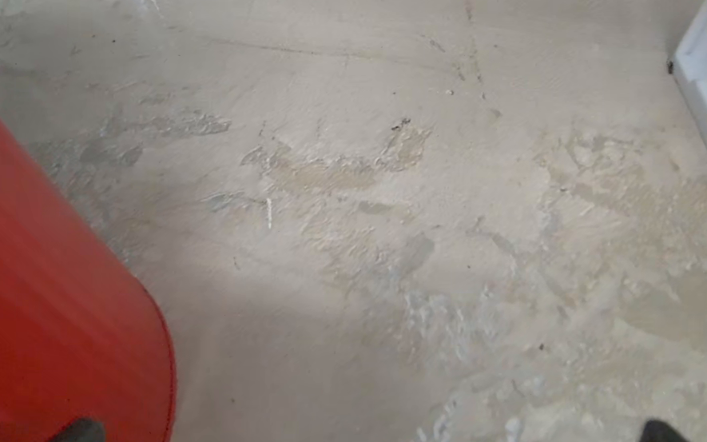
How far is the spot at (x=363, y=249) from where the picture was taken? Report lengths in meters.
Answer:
0.194 meters.
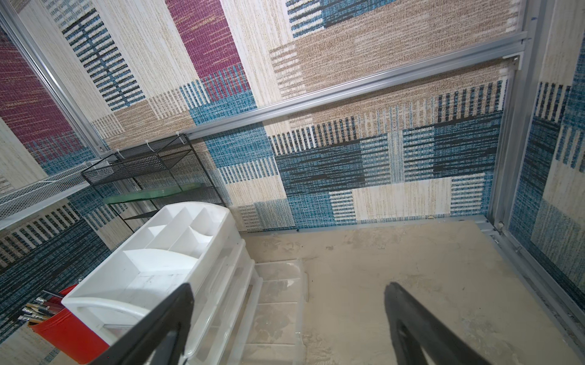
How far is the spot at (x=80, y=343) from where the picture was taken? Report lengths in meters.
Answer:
0.500 meters.
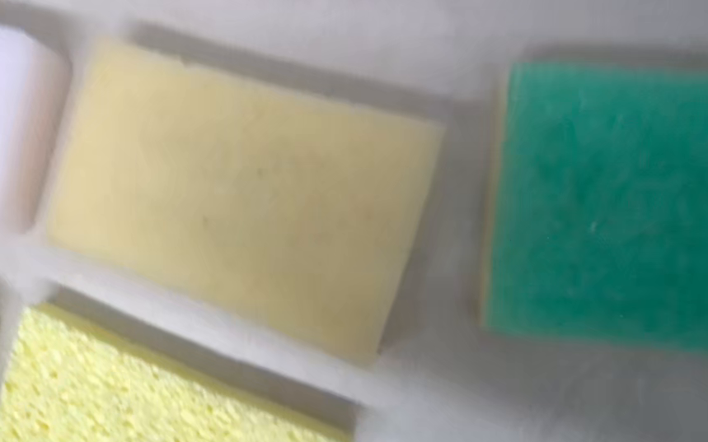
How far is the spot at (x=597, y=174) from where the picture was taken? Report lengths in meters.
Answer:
0.178 meters.
